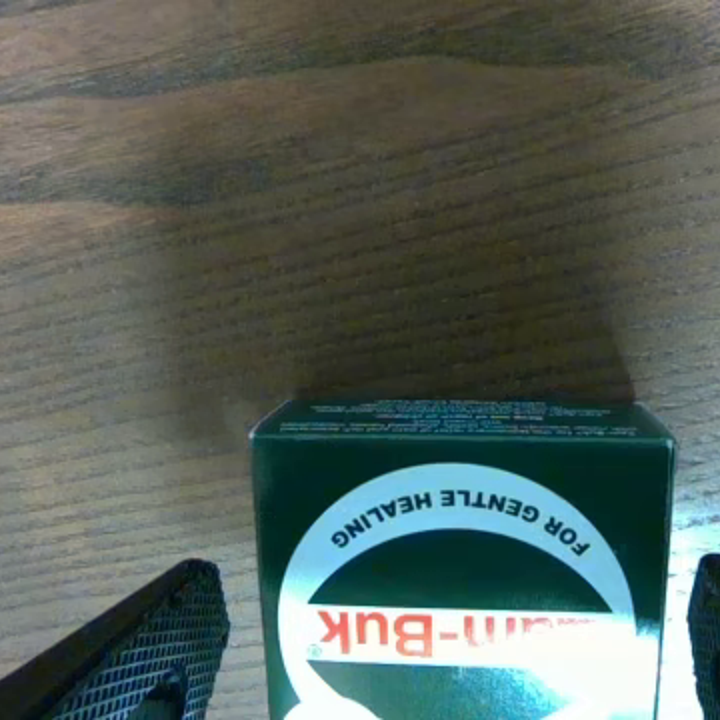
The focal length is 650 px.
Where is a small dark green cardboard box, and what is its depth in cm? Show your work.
Position in the image: (465, 519)
Endpoints: (259, 560), (665, 560)
Apparent size = 665 - 259 = 406 px
Real size ≈ 5.9 cm
Depth = focal length × real size / apparent size = 650 × 5.9 / 406 = 9.4 cm
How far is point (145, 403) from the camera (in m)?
0.123
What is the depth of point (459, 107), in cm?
11.0
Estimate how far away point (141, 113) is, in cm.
11.3
